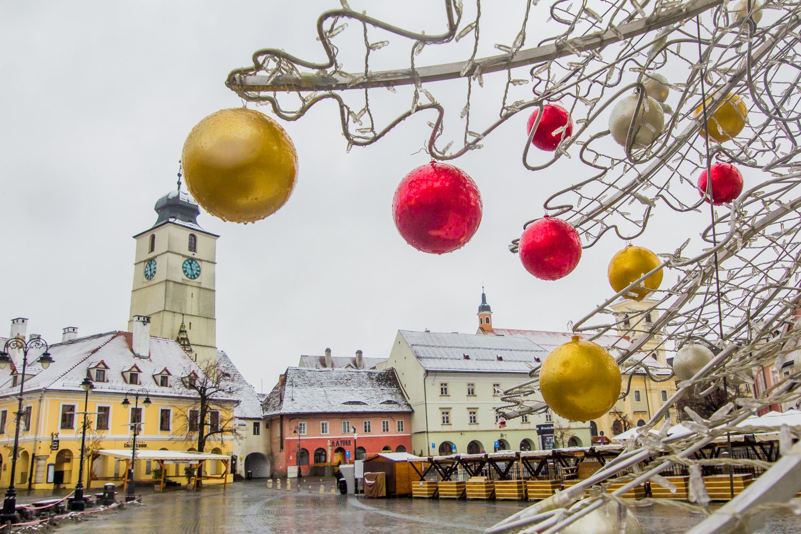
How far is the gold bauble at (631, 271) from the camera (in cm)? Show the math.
Edge pixels: (635, 246), (635, 300)
Actual span ~ 28.1 cm
Span in pixels = 300 - 246 = 54 px
Focal length ~ 590 px
Depth = focal length * actual span / span in pixels = 590 * 28.1 / 54 = 307.0 cm
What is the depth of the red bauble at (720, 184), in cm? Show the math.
Edge pixels: (697, 183), (743, 183)
Actual span ~ 27.2 cm
Span in pixels = 743 - 697 = 46 px
Depth = focal length * actual span / span in pixels = 590 * 27.2 / 46 = 348.9 cm
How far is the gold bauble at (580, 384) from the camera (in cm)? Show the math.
Edge pixels: (578, 335), (578, 421)
Actual span ~ 30.1 cm
Span in pixels = 421 - 335 = 86 px
Depth = focal length * actual span / span in pixels = 590 * 30.1 / 86 = 206.5 cm
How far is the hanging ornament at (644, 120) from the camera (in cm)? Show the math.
Edge pixels: (608, 121), (664, 121)
Actual span ~ 24.0 cm
Span in pixels = 664 - 608 = 56 px
Depth = focal length * actual span / span in pixels = 590 * 24.0 / 56 = 252.9 cm
